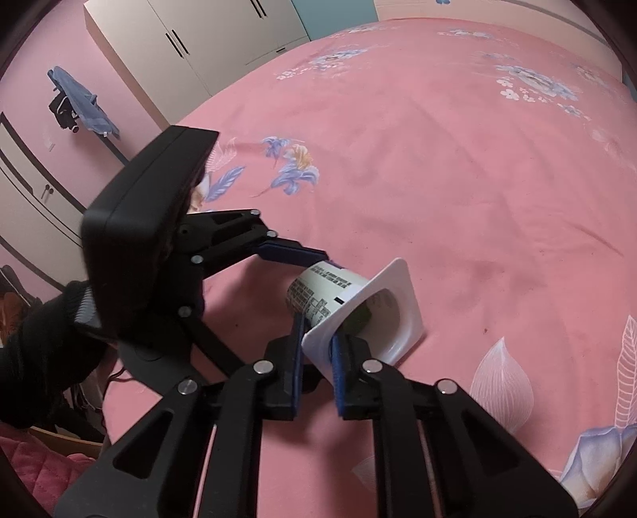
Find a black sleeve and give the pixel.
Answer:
(40, 358)

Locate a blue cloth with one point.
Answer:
[83, 99]

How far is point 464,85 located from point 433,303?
15.53 inches

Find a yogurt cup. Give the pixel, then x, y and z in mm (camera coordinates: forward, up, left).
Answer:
(358,302), at (103, -18, -18)

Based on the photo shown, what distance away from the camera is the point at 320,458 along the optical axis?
0.116m

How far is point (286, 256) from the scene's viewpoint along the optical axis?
18.5 centimetres

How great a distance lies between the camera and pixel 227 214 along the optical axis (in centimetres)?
18.1

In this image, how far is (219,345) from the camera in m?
0.113

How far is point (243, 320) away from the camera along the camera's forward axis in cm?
19.0

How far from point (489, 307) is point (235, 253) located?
0.176 meters

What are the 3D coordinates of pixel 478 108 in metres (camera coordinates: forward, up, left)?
(0.233, 0.213, -0.227)

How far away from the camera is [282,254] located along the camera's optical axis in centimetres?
18.2

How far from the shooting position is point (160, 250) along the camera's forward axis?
0.064m

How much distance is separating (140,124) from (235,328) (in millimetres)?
2469

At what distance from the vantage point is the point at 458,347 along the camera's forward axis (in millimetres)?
126

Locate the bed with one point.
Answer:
(457, 179)

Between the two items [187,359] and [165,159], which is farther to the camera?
[187,359]

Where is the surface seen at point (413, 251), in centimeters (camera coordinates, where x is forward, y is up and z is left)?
(17.1, 0.7, -7.3)

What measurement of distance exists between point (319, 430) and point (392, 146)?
27.0cm

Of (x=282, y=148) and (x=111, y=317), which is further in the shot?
(x=282, y=148)

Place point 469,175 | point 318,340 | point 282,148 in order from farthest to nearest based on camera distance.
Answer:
point 282,148 → point 469,175 → point 318,340
